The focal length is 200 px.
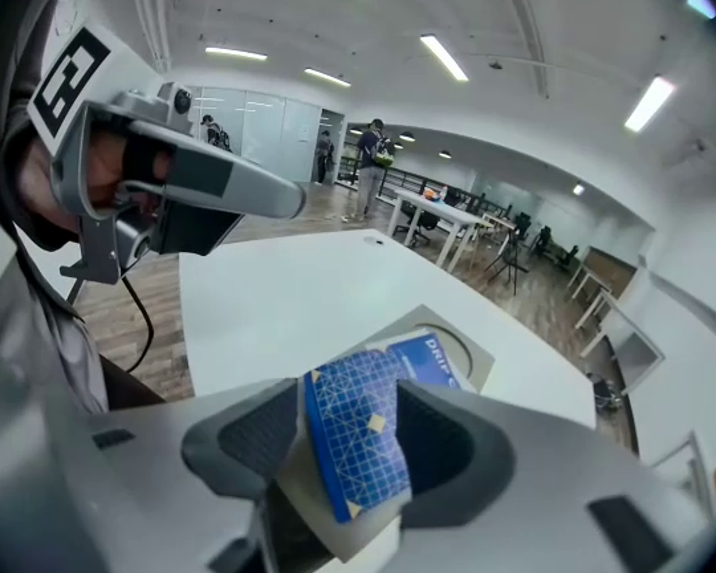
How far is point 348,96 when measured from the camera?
4.54 metres

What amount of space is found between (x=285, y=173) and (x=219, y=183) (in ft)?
19.65

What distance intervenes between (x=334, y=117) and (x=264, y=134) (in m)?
2.16

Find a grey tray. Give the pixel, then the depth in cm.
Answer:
[480,366], 19.2 cm

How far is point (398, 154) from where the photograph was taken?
17.324ft

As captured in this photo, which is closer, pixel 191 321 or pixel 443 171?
pixel 191 321

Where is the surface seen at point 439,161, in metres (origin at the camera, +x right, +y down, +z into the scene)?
(2.205, -3.306, 4.632)

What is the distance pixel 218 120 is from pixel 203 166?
18.615 ft

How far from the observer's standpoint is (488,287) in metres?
2.40

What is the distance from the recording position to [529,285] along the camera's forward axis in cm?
292.3

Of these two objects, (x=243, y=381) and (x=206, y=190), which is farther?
(x=243, y=381)

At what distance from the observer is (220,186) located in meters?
0.08

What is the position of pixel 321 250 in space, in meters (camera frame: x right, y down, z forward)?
(-0.088, -0.088, 0.475)

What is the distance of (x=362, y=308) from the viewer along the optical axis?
338 mm

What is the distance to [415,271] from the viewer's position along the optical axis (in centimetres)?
50.1

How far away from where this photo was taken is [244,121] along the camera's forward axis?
3481mm

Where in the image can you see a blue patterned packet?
(356, 448)

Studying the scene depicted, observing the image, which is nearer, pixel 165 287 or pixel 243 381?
pixel 243 381

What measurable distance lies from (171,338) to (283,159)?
17.584ft
